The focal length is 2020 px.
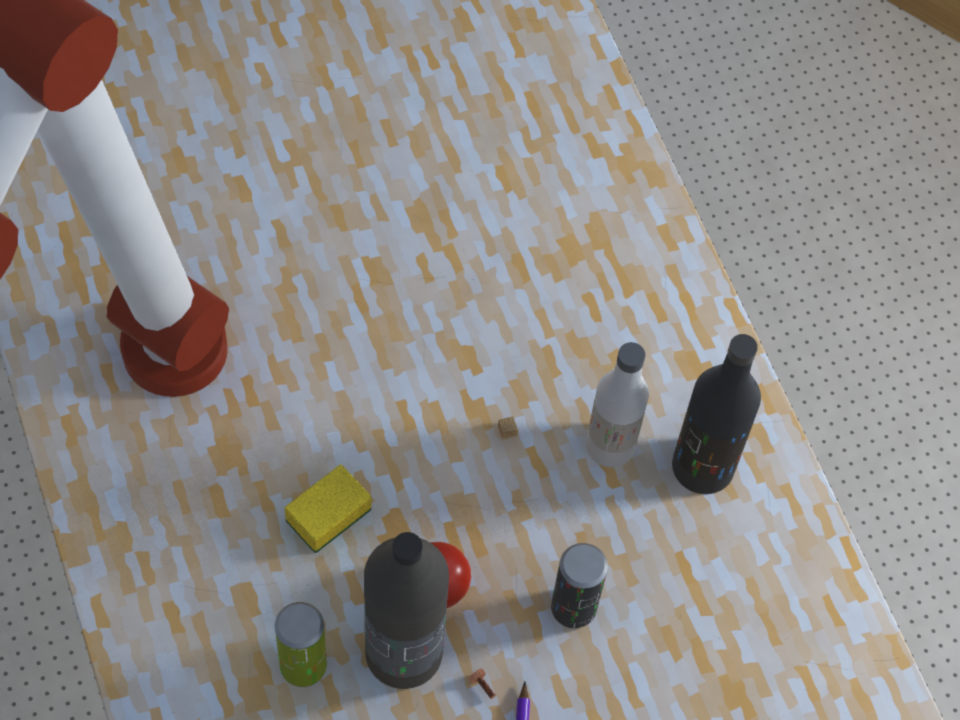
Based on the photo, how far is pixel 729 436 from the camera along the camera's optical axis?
2260mm

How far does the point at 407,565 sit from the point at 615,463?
453mm

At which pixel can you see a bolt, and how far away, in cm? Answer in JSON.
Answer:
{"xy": [482, 682], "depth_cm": 226.4}

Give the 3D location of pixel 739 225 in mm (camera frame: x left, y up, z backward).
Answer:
(-467, 242, -3630)

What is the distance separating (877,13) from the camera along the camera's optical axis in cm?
386.9

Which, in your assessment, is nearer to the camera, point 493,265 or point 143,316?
point 143,316

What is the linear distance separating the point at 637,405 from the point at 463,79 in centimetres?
60.3

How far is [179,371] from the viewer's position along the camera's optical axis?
94.68 inches

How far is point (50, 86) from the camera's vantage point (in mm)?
1745

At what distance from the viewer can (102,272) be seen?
2504 mm

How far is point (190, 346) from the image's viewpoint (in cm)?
234.4

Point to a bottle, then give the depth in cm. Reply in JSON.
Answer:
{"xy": [718, 421], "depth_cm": 223.3}

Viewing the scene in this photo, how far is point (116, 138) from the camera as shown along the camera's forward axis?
76.29 inches

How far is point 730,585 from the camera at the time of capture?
234.5cm

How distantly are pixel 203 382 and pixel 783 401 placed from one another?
703 mm

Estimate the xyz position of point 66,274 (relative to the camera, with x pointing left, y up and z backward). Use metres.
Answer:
(0.512, 0.106, -2.500)

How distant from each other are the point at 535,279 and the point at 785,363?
42.66 inches

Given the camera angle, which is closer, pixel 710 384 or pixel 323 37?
pixel 710 384
